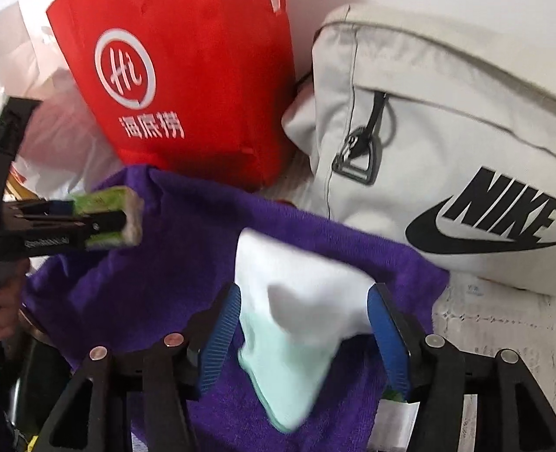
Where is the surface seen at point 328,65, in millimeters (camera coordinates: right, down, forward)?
(34, -117, 167)

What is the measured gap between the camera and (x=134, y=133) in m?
0.251

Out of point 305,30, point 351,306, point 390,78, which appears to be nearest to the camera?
point 351,306

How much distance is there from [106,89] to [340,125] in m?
0.233

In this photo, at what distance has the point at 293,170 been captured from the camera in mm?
283

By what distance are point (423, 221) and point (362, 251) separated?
5.0 cm

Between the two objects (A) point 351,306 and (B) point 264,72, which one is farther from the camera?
(B) point 264,72

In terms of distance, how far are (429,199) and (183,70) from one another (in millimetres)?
198

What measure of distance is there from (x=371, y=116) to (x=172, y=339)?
0.167 metres

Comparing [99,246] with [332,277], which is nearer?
[332,277]

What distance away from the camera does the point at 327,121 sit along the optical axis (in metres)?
0.191

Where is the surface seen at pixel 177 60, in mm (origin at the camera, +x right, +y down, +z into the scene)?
(-78, -121, 163)

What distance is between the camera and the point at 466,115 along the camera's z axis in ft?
0.401

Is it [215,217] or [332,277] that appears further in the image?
[215,217]

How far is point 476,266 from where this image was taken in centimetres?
16.2

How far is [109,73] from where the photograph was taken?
0.188 metres

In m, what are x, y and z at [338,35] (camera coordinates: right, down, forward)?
(0.039, -0.134, 0.151)

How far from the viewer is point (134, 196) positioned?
0.228m

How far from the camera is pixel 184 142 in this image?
23.4 centimetres

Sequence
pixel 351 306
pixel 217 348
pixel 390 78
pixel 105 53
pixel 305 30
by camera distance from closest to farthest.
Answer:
pixel 217 348, pixel 351 306, pixel 390 78, pixel 105 53, pixel 305 30

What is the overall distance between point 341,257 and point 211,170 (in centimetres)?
15.0

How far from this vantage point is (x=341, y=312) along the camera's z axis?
0.383ft

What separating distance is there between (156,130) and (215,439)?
269mm
